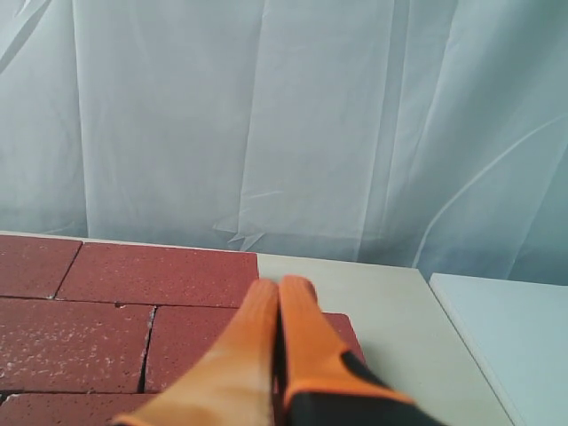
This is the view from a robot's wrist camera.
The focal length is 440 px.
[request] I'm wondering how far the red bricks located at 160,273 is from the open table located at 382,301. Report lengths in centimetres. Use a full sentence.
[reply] Taking depth into account, the open table located at 382,301 and the red bricks located at 160,273 are 33.5cm apart.
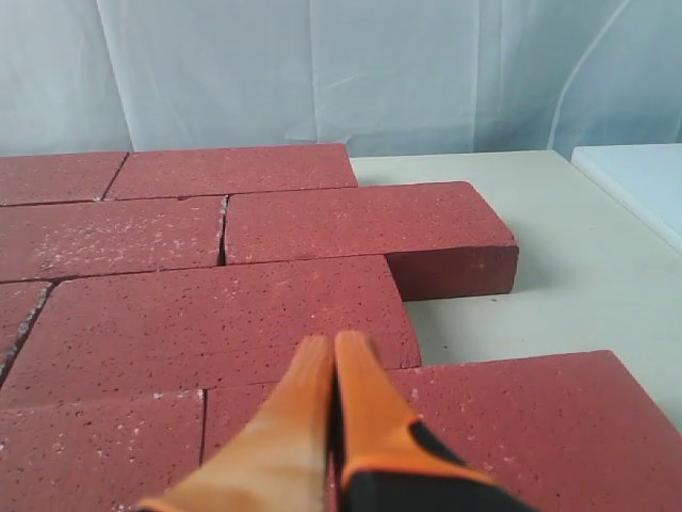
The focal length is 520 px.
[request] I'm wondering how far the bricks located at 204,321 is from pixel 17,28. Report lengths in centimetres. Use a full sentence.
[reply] Taking depth into account, pixel 17,28 and the bricks located at 204,321 are 51.0cm apart.
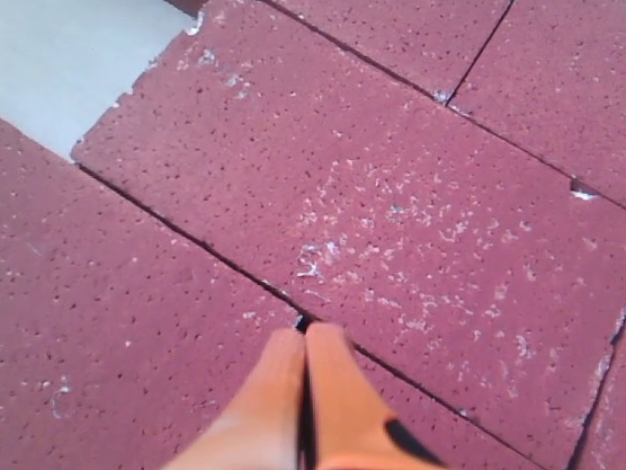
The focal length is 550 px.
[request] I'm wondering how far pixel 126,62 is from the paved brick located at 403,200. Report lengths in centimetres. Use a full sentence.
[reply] Taking depth into account, the paved brick located at 403,200 and pixel 126,62 are 17.7cm apart.
